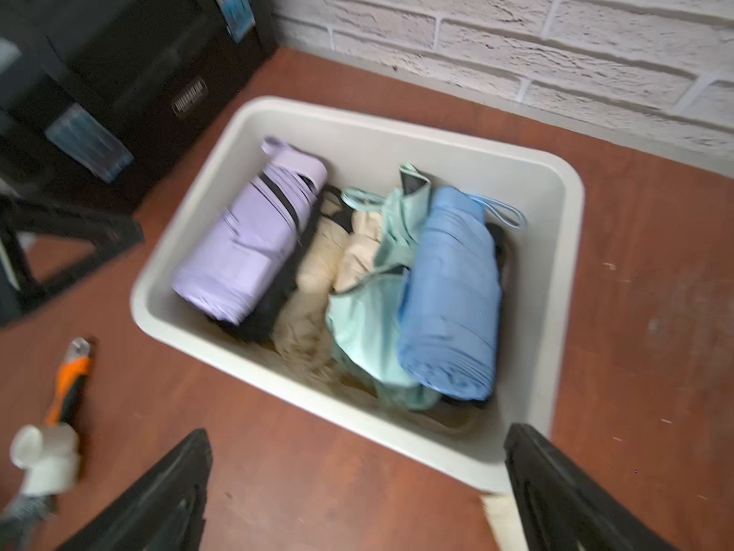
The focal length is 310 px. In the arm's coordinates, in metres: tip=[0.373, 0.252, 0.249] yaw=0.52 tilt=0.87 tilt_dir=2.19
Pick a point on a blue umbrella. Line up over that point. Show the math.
Blue umbrella: pixel (451, 293)
Where the gripper would land: (386, 430)
Gap right in the picture ≈ 0.045 m
Gap up in the picture ≈ 0.079 m
Picture right, in the arm's axes = (cos(yaw), sin(yaw)) = (cos(0.52), sin(0.52)) = (0.868, 0.497)
Picture up, in the arm's axes = (-sin(yaw), cos(yaw)) = (-0.497, 0.868)
Move = gap right · picture right + gap up · picture up = 0.045 · (0.868, 0.497) + 0.079 · (-0.497, 0.868) = (0.000, 0.091) m
Target = tip + move = (0.373, 0.252) + (0.000, 0.091) = (0.373, 0.343) m
Distance to move = √(0.000² + 0.091²) = 0.091 m
Lined up before the move (within 0.02 m)? 0.091 ≥ 0.02, so no
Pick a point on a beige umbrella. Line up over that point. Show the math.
Beige umbrella: pixel (319, 270)
Where the gripper would land: (386, 430)
Gap right in the picture ≈ -0.072 m
Gap up in the picture ≈ 0.132 m
Picture right, in the arm's axes = (cos(yaw), sin(yaw)) = (cos(0.52), sin(0.52)) = (0.868, 0.497)
Picture up, in the arm's axes = (-sin(yaw), cos(yaw)) = (-0.497, 0.868)
Move = gap right · picture right + gap up · picture up = -0.072 · (0.868, 0.497) + 0.132 · (-0.497, 0.868) = (-0.128, 0.079) m
Target = tip + move = (0.373, 0.252) + (-0.128, 0.079) = (0.245, 0.331) m
Distance to move = √((-0.128)² + 0.079²) = 0.150 m
Lined up before the move (within 0.02 m)? 0.150 ≥ 0.02, so no
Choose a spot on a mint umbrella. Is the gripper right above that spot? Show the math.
Mint umbrella: pixel (367, 317)
Where the gripper would land: (386, 430)
Gap right in the picture ≈ -0.013 m
Gap up in the picture ≈ 0.065 m
Picture right, in the arm's axes = (cos(yaw), sin(yaw)) = (cos(0.52), sin(0.52)) = (0.868, 0.497)
Picture up, in the arm's axes = (-sin(yaw), cos(yaw)) = (-0.497, 0.868)
Move = gap right · picture right + gap up · picture up = -0.013 · (0.868, 0.497) + 0.065 · (-0.497, 0.868) = (-0.044, 0.050) m
Target = tip + move = (0.373, 0.252) + (-0.044, 0.050) = (0.329, 0.302) m
Distance to move = √((-0.044)² + 0.050²) = 0.067 m
Lined up (within 0.02 m)? 0.067 ≥ 0.02, so no
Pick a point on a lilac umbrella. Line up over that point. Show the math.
Lilac umbrella: pixel (252, 241)
Where the gripper would land: (386, 430)
Gap right in the picture ≈ -0.109 m
Gap up in the picture ≈ 0.128 m
Picture right, in the arm's axes = (cos(yaw), sin(yaw)) = (cos(0.52), sin(0.52)) = (0.868, 0.497)
Picture up, in the arm's axes = (-sin(yaw), cos(yaw)) = (-0.497, 0.868)
Move = gap right · picture right + gap up · picture up = -0.109 · (0.868, 0.497) + 0.128 · (-0.497, 0.868) = (-0.158, 0.057) m
Target = tip + move = (0.373, 0.252) + (-0.158, 0.057) = (0.215, 0.309) m
Distance to move = √((-0.158)² + 0.057²) = 0.168 m
Lined up before the move (within 0.02 m)? 0.168 ≥ 0.02, so no
